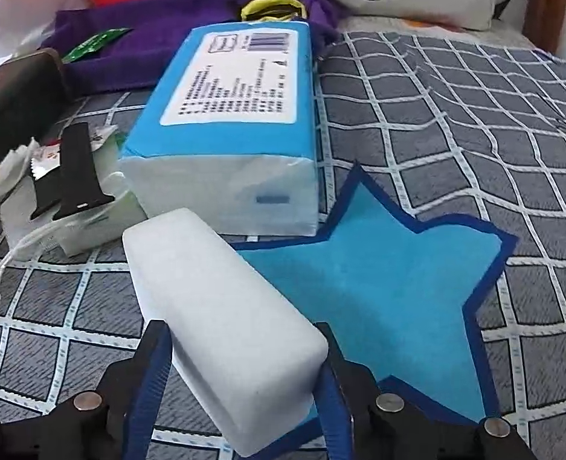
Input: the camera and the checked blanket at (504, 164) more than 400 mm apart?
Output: No
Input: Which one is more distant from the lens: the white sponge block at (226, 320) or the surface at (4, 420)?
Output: surface at (4, 420)
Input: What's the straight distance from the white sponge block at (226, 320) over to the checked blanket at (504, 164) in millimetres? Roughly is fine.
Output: 213
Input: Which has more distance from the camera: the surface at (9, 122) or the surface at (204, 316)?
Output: surface at (9, 122)
